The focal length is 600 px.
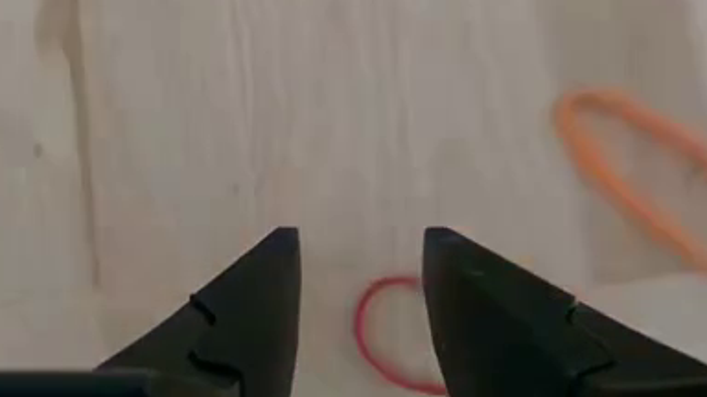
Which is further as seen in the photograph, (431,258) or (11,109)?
(11,109)

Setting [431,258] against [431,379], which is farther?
[431,379]

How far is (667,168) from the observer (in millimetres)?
185

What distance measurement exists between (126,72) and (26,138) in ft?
0.116

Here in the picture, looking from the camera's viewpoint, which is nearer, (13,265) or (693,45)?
(13,265)

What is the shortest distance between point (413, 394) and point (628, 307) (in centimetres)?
6.7

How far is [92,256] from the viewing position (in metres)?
0.167

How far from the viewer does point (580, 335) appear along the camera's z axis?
0.069 meters

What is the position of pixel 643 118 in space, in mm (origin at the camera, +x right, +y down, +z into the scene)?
(87, -25, 185)

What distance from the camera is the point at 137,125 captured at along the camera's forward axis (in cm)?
17.1

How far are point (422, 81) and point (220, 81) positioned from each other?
6.1cm

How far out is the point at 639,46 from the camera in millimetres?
188

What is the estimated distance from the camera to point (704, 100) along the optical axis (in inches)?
7.41

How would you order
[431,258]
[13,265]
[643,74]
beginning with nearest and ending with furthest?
1. [431,258]
2. [13,265]
3. [643,74]

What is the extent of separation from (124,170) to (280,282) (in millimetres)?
105

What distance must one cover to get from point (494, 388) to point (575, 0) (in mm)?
146

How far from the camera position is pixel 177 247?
0.557 ft

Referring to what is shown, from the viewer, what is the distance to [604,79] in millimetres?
186

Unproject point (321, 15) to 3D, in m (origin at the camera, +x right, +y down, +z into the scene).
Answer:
(-0.010, -0.056, 0.179)

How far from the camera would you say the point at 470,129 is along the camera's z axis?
0.181m

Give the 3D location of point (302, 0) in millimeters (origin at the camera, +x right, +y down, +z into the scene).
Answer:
(-16, -61, 179)

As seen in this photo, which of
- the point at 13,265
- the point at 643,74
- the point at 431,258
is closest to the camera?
the point at 431,258

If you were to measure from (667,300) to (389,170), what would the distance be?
8.8cm
